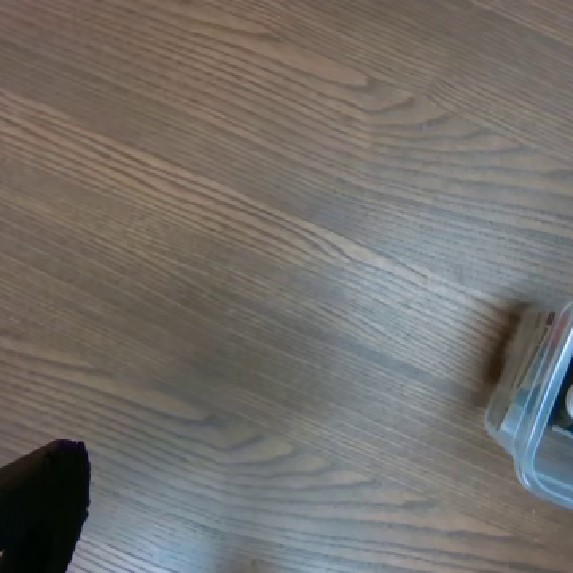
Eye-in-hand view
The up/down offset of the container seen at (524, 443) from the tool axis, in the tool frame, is 14 cm down.
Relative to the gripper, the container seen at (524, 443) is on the right.
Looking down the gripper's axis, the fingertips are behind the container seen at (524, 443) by 16 cm.
